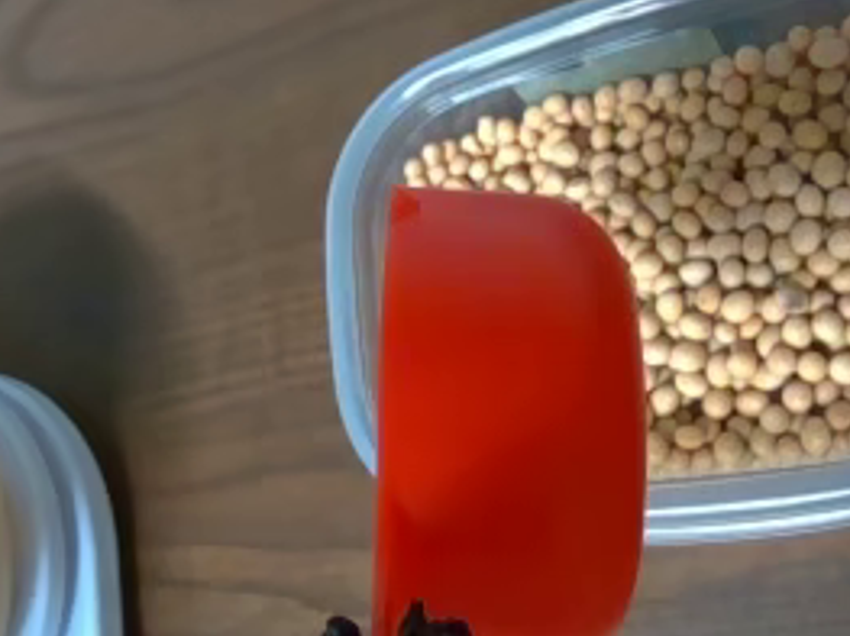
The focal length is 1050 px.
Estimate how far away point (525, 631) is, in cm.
10.1
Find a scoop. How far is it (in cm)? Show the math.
Pixel: (512, 379)
Opposite edges: (384, 438), (646, 445)
Size in the image = √((646 - 384)² + (445 - 438)²) = 262 px
Physical size ≈ 2.6 cm
Distance from the camera = focal length × physical size / size in the image = 1050 × 2.6 / 262 = 10.4 cm
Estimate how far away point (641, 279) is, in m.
0.239
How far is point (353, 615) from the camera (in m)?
0.327
